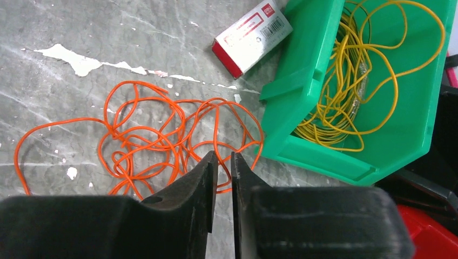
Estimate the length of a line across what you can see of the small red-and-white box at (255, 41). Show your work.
Physical size ≈ 3.6 cm
Opposite edges: (239, 20), (265, 54)
Size in the image = sqrt((265 - 239)^2 + (54 - 20)^2) = 43 px
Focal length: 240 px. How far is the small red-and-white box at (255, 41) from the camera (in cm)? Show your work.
Depth = focal length * physical size / size in the image = 240 * 3.6 / 43 = 20.1 cm
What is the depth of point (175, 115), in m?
0.20
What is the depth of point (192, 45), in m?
0.20
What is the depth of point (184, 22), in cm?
19.9
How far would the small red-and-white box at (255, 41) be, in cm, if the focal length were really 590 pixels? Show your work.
Depth = focal length * physical size / size in the image = 590 * 3.6 / 43 = 49.4 cm
